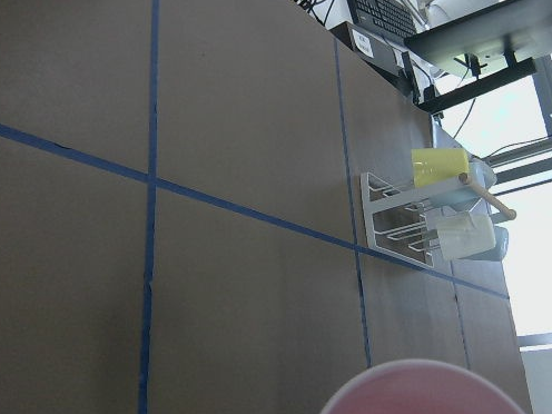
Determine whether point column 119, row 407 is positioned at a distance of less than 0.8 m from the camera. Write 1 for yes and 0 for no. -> 1
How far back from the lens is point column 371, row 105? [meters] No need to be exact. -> About 1.00 m.
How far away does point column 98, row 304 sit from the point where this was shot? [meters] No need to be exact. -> Roughly 0.43 m.
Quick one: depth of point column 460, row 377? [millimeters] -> Roughly 212 mm.
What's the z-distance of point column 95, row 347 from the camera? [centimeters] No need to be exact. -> The depth is 42 cm.
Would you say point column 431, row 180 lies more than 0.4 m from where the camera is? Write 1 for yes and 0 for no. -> 1
